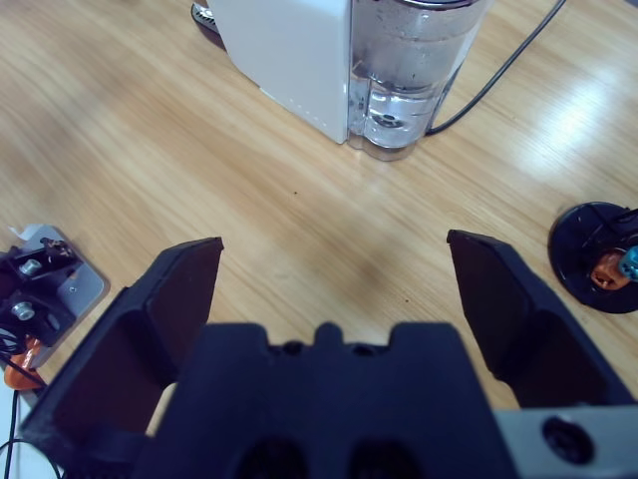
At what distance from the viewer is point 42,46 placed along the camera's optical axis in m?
0.390

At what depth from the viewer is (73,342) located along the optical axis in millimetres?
288

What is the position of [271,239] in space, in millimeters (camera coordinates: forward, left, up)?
(306, 57, 14)

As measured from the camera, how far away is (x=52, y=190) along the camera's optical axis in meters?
0.332

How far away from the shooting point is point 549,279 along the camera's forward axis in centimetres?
28.5

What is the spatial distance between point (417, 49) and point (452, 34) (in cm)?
2.2

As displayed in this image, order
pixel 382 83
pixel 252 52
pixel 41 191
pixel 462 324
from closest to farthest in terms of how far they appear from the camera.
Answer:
pixel 382 83 → pixel 462 324 → pixel 252 52 → pixel 41 191

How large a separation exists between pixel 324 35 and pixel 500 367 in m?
0.237

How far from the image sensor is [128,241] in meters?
0.312

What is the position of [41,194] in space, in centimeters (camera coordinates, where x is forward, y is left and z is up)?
(33.2, 32.7, 6.9)

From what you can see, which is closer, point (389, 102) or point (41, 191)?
point (389, 102)

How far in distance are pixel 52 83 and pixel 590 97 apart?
66.4 cm

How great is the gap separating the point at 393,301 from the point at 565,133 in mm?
271

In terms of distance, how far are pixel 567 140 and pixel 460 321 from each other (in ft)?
0.787

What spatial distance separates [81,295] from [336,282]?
25.5cm

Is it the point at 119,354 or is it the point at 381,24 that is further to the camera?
the point at 381,24

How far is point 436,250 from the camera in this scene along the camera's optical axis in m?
0.296

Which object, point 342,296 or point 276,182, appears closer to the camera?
point 342,296

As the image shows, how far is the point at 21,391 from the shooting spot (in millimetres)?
282

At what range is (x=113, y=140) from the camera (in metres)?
0.344

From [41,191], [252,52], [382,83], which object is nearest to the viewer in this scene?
[382,83]

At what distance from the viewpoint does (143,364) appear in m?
0.078

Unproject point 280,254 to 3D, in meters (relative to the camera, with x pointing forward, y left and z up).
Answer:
(0.302, 0.048, -0.001)
